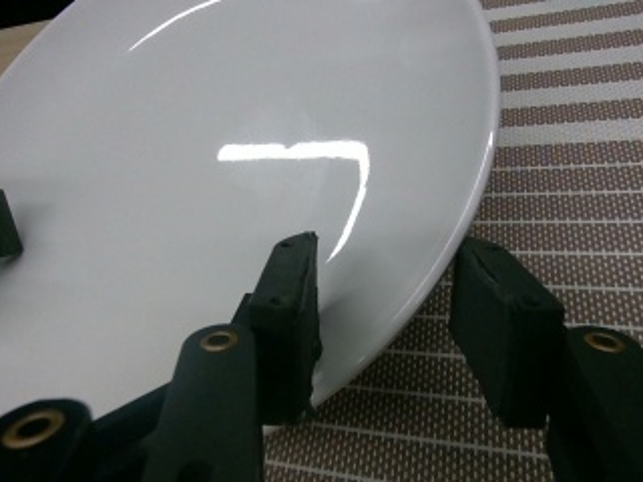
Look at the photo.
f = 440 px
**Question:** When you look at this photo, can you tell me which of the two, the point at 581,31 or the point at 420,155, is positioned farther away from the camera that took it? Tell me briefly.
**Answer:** Looks like the point at 581,31.

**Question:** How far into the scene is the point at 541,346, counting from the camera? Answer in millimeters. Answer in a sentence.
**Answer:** The camera is 69 mm from the point at 541,346.

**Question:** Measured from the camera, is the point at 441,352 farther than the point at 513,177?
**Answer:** no

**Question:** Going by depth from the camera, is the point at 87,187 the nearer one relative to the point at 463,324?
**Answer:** no

